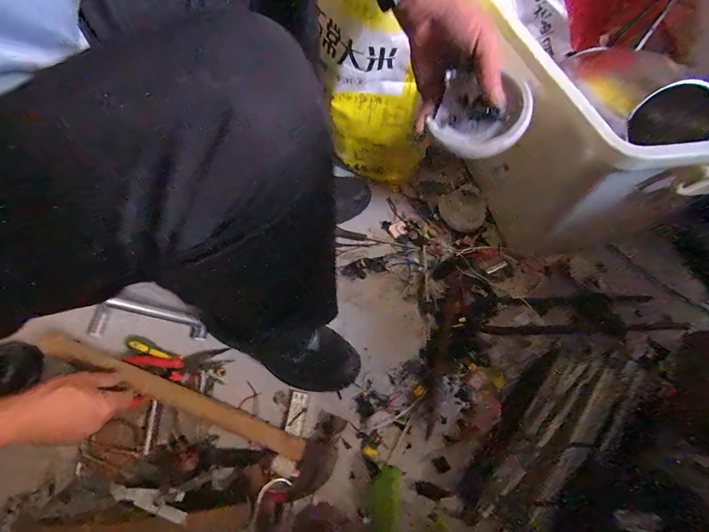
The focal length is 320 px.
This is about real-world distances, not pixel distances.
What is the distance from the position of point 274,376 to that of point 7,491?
1.366 ft

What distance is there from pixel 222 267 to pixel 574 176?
0.52m

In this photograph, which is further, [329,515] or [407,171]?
[407,171]

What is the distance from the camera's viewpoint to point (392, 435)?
1.683 ft

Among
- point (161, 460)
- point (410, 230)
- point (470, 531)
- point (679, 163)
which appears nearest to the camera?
point (679, 163)

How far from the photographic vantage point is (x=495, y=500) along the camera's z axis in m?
0.45

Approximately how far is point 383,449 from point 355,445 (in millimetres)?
45

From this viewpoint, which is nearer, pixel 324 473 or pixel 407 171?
pixel 324 473

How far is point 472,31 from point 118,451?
2.344 ft

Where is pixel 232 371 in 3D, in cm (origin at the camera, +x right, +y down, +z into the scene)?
(-21.3, 18.5, 56.3)

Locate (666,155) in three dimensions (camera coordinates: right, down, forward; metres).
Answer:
(0.315, -0.112, 0.326)

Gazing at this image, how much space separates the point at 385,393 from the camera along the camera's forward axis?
540 millimetres

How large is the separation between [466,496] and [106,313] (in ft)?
2.25

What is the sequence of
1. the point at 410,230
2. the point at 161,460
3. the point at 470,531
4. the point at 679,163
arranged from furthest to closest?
the point at 410,230
the point at 161,460
the point at 470,531
the point at 679,163

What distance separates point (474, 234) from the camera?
66.1 centimetres

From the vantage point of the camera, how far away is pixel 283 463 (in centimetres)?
49.2

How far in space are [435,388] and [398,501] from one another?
0.17m

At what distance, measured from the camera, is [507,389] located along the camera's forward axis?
513 millimetres

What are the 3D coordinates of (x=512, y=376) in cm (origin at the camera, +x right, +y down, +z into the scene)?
(25.6, 17.9, 52.1)

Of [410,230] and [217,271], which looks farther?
[410,230]

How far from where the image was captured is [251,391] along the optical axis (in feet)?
1.80

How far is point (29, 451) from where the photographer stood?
0.51 metres

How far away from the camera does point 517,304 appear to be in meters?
0.57
